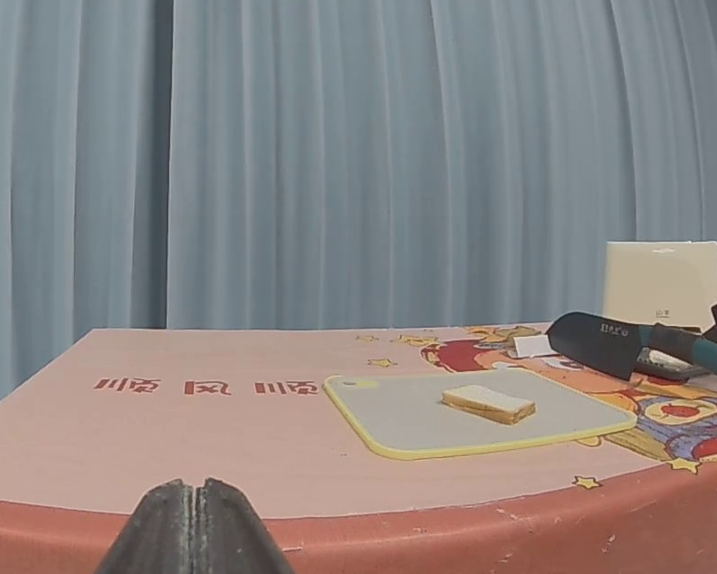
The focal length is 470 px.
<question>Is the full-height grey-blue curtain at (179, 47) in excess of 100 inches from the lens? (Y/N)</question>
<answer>N</answer>
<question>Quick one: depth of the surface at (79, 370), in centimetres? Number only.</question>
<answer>47.4</answer>
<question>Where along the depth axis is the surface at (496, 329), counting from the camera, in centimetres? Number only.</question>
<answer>89.8</answer>
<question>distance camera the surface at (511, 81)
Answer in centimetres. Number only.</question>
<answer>148.5</answer>
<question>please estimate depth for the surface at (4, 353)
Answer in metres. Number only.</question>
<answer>1.072</answer>
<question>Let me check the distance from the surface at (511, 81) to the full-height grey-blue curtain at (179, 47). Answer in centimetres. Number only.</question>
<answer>103.0</answer>
